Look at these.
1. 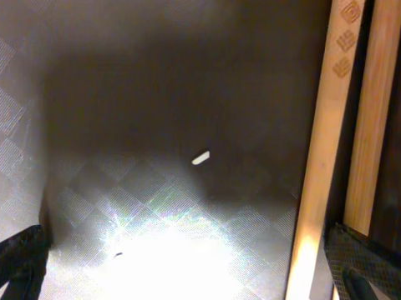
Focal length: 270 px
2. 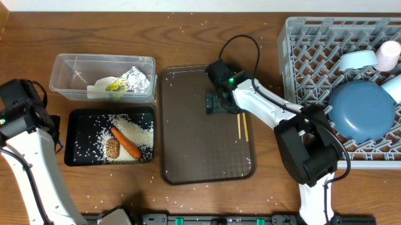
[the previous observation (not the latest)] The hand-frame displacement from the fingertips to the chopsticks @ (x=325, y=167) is 4.5 cm right, 2.9 cm up and 0.7 cm forward.
